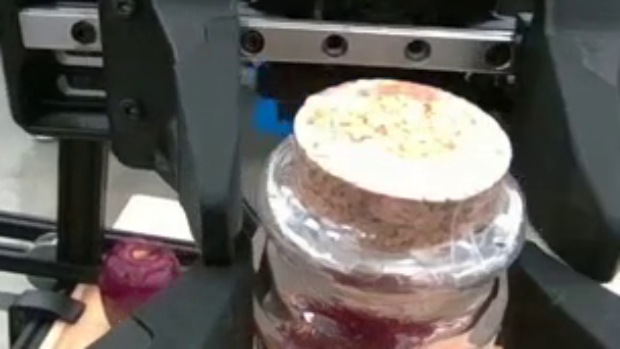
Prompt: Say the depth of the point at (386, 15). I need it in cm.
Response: It's 16.1 cm away.

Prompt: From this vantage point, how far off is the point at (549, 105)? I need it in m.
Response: Approximately 0.126 m.

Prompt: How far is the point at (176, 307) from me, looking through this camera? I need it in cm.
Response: That's 7.8 cm.

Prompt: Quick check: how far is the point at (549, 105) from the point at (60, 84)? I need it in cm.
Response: About 12.4 cm, straight-line.

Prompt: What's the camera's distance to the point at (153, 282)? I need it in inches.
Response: 21.8 in from the camera.

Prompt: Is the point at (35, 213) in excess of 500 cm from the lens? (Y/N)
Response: N.

